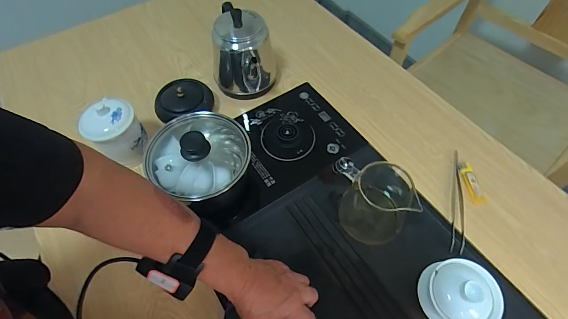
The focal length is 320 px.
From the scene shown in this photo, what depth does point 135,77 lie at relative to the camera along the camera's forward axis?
72.4 cm

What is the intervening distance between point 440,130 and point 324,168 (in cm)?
24.8

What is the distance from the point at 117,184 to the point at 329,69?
1.881 ft

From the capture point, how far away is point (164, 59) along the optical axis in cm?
75.0

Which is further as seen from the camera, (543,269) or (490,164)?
(490,164)

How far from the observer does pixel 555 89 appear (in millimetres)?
1075

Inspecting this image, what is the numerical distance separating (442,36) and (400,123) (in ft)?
2.660

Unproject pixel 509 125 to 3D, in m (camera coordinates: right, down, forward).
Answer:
(0.715, -0.108, 1.012)

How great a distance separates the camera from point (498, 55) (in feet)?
3.871

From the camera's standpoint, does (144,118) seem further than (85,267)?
Yes

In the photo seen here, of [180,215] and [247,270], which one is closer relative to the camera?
[180,215]

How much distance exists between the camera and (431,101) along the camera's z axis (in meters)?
0.665

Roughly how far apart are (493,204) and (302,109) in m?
0.391

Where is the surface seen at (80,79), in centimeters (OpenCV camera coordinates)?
(-46.4, -18.2, 72.8)

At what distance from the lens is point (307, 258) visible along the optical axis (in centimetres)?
51.0

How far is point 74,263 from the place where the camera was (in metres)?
0.503

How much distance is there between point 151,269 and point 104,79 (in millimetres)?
529

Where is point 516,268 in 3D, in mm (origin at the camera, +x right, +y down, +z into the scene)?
(359, 169, 494)

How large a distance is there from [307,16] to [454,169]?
0.563 metres

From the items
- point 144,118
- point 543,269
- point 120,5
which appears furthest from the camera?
point 120,5

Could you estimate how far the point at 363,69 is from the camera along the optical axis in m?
0.726

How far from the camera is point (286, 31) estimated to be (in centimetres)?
86.7

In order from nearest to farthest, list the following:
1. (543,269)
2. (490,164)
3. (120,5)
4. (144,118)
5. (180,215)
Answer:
(180,215) < (543,269) < (490,164) < (144,118) < (120,5)
